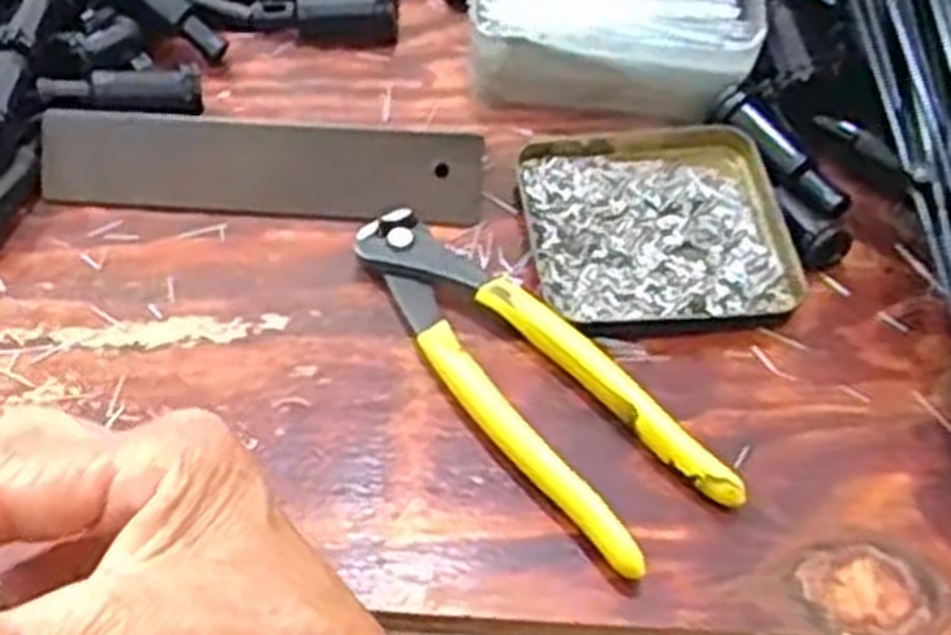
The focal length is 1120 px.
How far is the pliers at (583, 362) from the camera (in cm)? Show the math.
Opposite edges: (357, 233), (743, 502)
True size parallel to the image plane ~ 16.6 cm
Size in pixels = sqrt((743 - 357)**2 + (502 - 233)**2) = 470 px
Depth = focal length * true size / size in pixels = 1120 * 16.6 / 470 = 39.6 cm
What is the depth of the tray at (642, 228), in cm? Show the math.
Opposite edges: (524, 228), (787, 228)
True size parallel to the image plane ~ 10.3 cm
Size in pixels = 787 - 524 = 263 px
Depth = focal length * true size / size in pixels = 1120 * 10.3 / 263 = 43.9 cm
